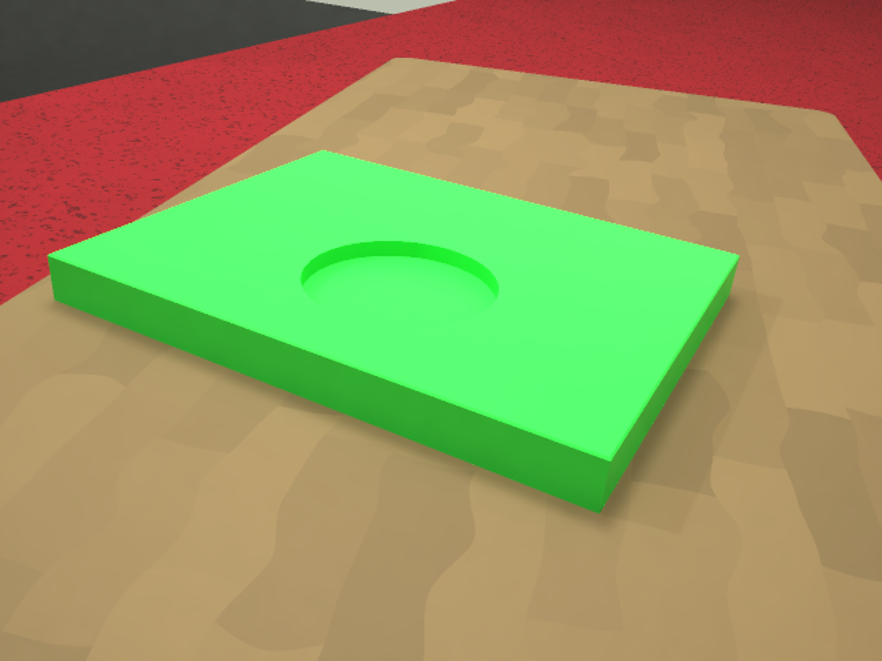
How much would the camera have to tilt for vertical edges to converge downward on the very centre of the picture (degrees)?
61°
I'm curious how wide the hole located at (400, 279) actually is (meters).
0.054 meters
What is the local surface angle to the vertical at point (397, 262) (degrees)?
88°
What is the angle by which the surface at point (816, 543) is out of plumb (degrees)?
90°
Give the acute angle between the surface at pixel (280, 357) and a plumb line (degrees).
0°
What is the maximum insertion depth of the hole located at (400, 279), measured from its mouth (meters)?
0.005 meters
